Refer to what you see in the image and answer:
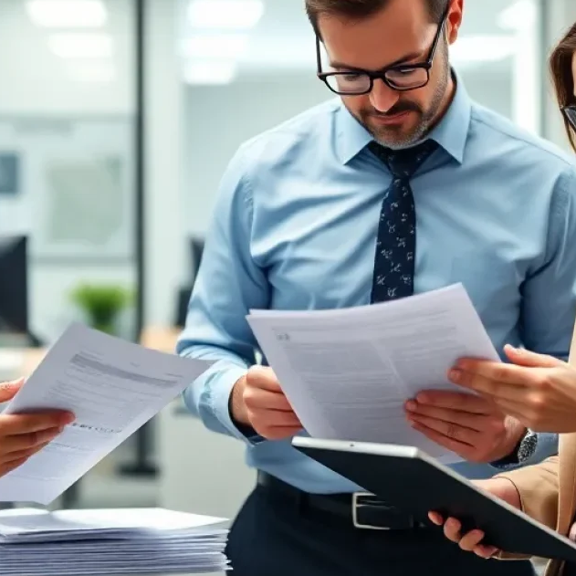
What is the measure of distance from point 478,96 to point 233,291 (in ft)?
16.4

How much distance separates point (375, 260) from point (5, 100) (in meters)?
5.12

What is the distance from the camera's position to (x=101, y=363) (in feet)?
4.37

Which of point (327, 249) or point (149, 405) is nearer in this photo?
point (149, 405)

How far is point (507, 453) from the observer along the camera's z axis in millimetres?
1570

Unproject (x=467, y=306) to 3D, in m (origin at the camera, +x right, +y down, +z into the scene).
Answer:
(0.18, 0.02, 1.25)

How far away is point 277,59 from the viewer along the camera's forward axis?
255 inches

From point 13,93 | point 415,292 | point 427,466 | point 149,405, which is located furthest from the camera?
point 13,93

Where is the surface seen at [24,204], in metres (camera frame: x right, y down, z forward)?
(-1.35, -0.43, 6.53)

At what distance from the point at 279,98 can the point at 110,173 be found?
0.97 metres

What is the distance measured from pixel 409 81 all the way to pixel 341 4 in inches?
5.5

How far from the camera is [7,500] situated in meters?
1.60

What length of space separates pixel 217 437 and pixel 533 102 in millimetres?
3017

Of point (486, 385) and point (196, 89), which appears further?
point (196, 89)

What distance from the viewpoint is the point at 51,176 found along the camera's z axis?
21.5ft

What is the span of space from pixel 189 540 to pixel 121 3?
5415 mm

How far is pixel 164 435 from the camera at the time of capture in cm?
443

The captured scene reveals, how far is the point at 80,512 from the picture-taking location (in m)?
1.63

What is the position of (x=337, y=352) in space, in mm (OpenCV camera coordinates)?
(52, 69, 1340)

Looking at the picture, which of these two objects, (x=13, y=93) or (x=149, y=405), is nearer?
(x=149, y=405)

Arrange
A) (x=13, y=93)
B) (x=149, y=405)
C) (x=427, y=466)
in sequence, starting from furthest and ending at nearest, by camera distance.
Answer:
1. (x=13, y=93)
2. (x=149, y=405)
3. (x=427, y=466)

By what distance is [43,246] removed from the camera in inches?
257

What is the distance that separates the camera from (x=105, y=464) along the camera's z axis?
22.9 feet
